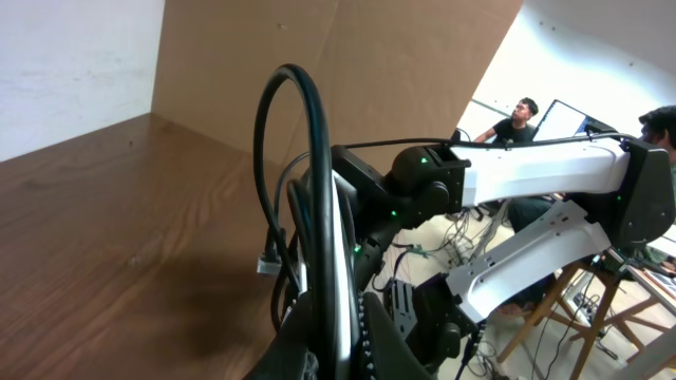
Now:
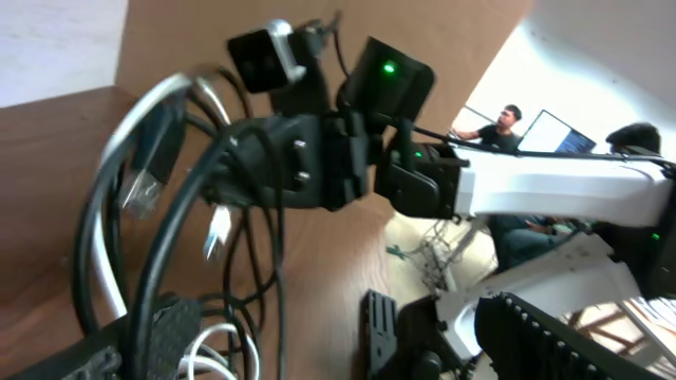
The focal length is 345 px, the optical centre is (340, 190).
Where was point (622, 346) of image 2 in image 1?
[660, 333]
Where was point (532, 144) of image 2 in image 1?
[548, 134]
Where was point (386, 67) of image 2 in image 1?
moved
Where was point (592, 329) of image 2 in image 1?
[626, 317]
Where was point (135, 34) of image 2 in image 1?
[167, 66]
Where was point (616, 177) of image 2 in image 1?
[587, 156]
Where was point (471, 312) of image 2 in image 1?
[478, 283]
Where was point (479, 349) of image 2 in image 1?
[487, 312]
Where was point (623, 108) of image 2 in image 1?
[643, 90]
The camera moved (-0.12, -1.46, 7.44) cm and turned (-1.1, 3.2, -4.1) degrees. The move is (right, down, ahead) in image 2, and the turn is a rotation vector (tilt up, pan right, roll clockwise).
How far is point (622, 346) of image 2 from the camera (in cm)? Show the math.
Match in image 1: (660, 333)
Lens distortion: small
Corrected for the turn = (660, 333) rotated by (1.1, -3.2, 4.1) degrees = (614, 339)
Parallax in x = 614 − 622 = -8 px, too small to triangulate
Depth by eye ≈ 226.3 cm
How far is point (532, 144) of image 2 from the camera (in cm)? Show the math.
Match in image 1: (548, 134)
Lens distortion: small
Corrected for the turn = (548, 134) rotated by (1.1, -3.2, 4.1) degrees = (527, 143)
Parallax in x = 527 − 532 = -5 px, too small to triangulate
Depth by eye ≈ 259.3 cm
